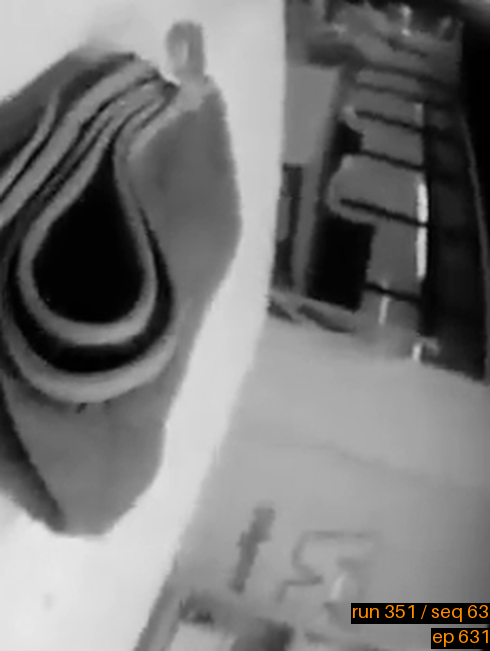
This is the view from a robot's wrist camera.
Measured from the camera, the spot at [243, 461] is 252 cm away.
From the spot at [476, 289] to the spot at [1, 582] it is 423 cm.
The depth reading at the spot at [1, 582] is 20 cm.
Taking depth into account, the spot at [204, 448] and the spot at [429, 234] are 396 cm apart.
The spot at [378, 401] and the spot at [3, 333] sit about 262 cm from each other.
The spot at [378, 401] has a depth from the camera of 253 cm.
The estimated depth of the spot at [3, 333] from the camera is 9 cm.
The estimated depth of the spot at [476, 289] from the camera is 373 cm.
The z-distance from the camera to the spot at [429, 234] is 407 cm.
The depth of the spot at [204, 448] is 77 cm.
